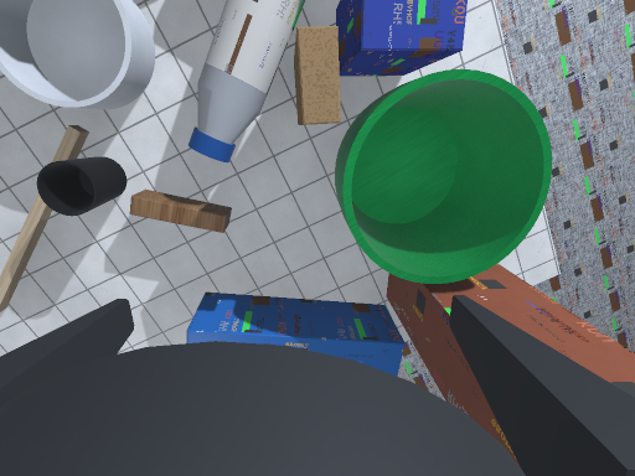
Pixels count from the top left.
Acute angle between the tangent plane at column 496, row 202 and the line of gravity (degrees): 3
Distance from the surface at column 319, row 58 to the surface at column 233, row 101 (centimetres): 7
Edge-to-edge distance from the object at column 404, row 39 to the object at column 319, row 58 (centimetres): 1
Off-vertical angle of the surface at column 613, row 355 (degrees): 0
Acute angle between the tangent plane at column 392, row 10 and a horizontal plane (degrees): 0
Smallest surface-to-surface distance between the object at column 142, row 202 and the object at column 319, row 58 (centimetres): 8
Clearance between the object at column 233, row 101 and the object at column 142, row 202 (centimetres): 4
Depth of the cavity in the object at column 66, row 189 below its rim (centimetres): 4
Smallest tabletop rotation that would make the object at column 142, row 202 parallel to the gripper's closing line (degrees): 15
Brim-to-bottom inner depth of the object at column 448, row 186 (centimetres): 9
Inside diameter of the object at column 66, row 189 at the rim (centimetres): 3
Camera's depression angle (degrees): 71
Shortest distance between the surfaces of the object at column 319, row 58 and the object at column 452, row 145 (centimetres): 1
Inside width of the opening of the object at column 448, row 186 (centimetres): 11
